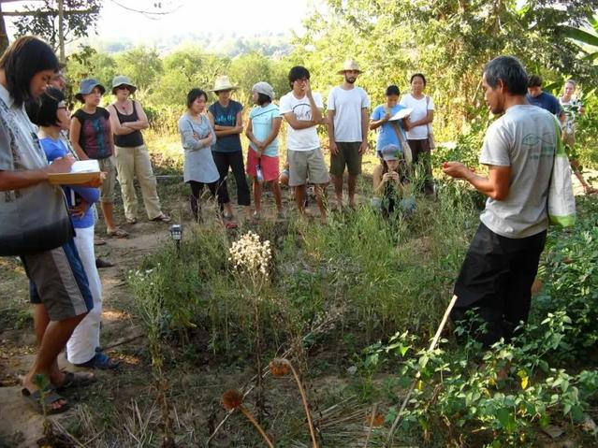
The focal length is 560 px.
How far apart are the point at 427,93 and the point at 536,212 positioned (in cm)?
1067

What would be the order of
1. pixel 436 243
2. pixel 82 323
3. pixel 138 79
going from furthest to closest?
pixel 138 79 > pixel 436 243 > pixel 82 323

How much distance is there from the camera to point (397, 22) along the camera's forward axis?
12853mm

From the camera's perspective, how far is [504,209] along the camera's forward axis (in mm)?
2782

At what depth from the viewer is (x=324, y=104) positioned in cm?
1450

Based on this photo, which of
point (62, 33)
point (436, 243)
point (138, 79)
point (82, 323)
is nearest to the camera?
point (82, 323)

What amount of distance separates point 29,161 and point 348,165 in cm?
453

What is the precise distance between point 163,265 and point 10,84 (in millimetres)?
2052

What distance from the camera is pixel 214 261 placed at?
4601 mm

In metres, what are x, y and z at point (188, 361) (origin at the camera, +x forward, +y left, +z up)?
(3.43, 0.68, -0.84)

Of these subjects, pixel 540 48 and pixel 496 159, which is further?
pixel 540 48

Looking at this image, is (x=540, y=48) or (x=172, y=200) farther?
(x=540, y=48)

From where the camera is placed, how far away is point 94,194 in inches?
128

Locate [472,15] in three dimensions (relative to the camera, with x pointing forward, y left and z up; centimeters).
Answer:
(1182, -365, 440)

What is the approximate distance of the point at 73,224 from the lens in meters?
3.21

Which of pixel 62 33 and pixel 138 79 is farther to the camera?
pixel 138 79

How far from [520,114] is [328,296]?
1.78 meters

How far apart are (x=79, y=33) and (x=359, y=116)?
4654 mm

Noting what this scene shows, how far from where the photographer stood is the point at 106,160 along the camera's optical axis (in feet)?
20.1

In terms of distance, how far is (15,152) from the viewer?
259 centimetres

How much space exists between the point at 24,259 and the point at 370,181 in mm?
6095

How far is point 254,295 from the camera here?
2.93 meters

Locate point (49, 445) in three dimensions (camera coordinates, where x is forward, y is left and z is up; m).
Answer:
(2.53, 1.13, -1.00)
